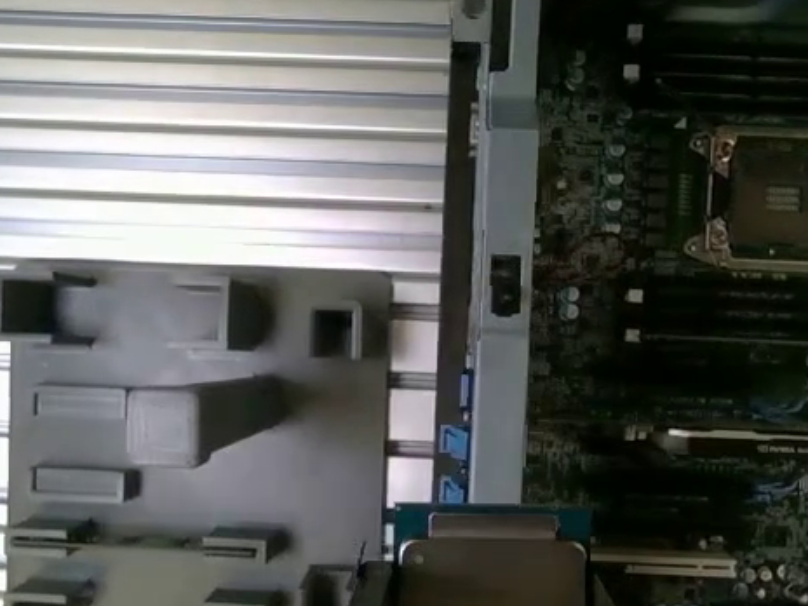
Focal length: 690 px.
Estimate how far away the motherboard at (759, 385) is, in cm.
37.2
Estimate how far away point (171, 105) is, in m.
0.393
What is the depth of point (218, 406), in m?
0.283
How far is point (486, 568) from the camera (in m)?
0.157
